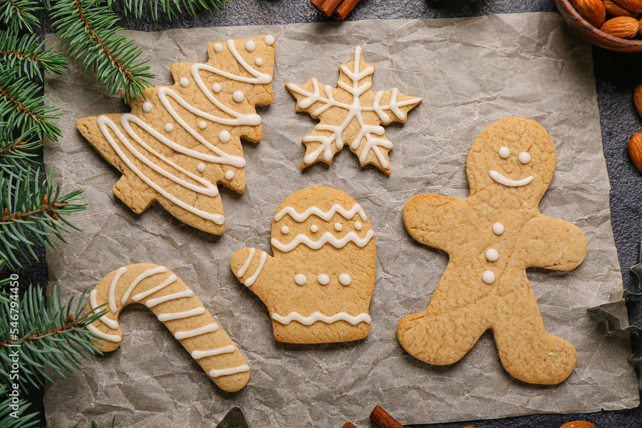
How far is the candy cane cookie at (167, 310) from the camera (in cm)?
45.6
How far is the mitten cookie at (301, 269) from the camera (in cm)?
46.2
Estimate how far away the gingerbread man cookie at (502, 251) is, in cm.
46.7
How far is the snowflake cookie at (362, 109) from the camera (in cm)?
47.3
